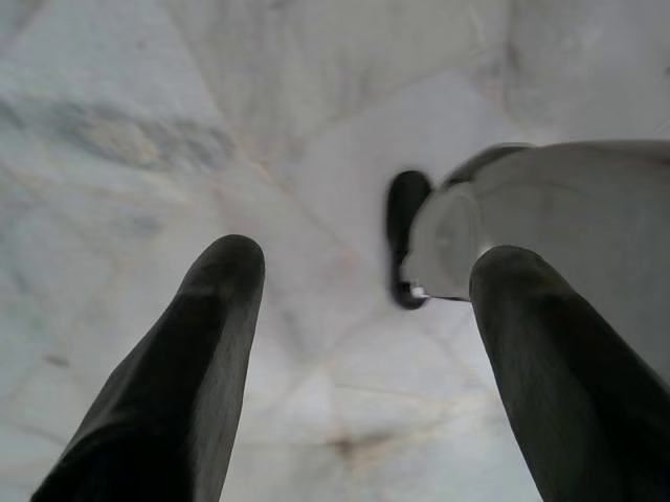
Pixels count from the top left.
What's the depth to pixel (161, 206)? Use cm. 63.1 centimetres
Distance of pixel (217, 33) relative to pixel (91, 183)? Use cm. 28.6 centimetres
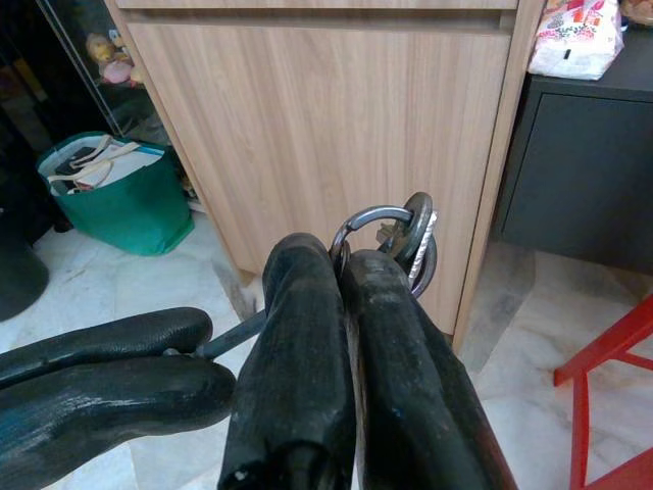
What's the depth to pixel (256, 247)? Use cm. 93.6 centimetres
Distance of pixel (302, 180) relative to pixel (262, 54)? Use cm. 21.4 centimetres
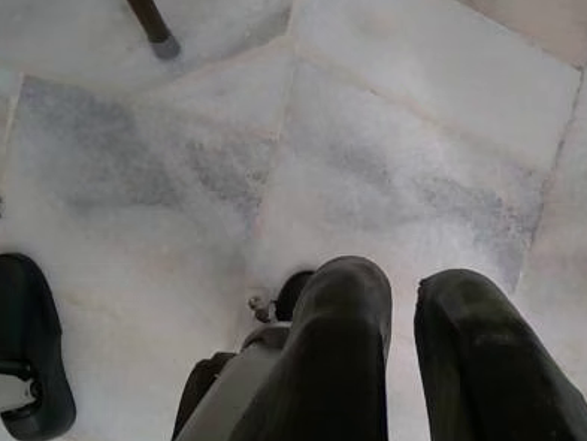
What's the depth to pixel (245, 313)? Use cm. 64.2 centimetres
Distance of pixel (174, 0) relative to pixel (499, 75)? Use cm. 34.2 centimetres
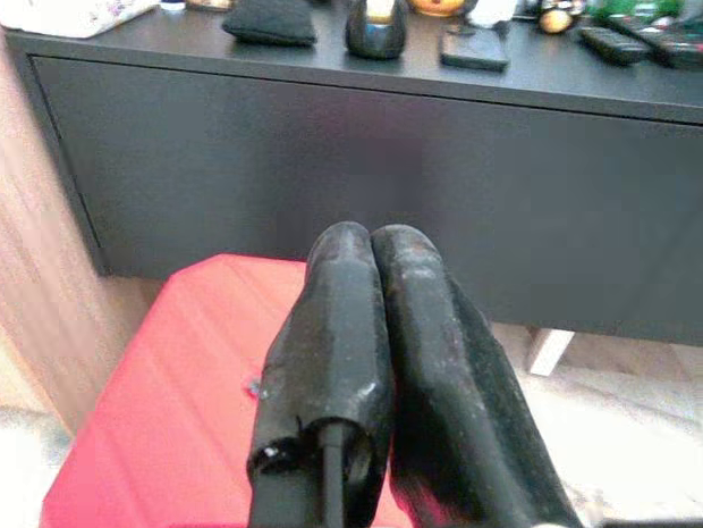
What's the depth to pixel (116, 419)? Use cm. 28.6 centimetres
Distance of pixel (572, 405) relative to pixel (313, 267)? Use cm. 94.8 centimetres
